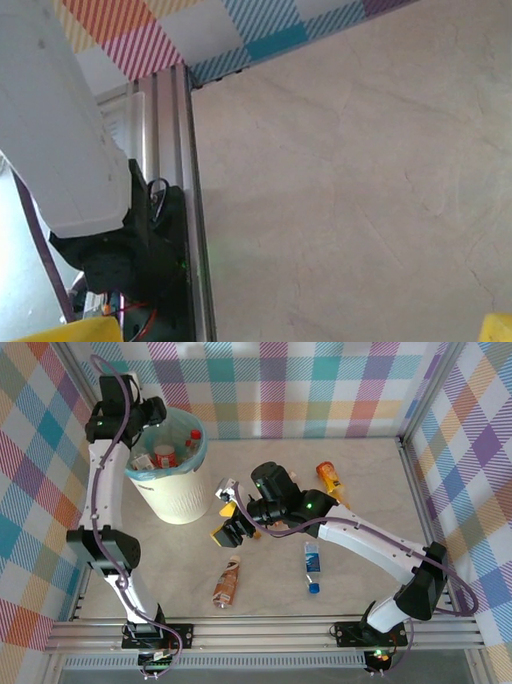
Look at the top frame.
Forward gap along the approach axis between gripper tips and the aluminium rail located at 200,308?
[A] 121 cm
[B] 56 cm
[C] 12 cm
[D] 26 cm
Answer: [D] 26 cm
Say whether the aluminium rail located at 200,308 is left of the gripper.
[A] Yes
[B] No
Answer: [A] Yes
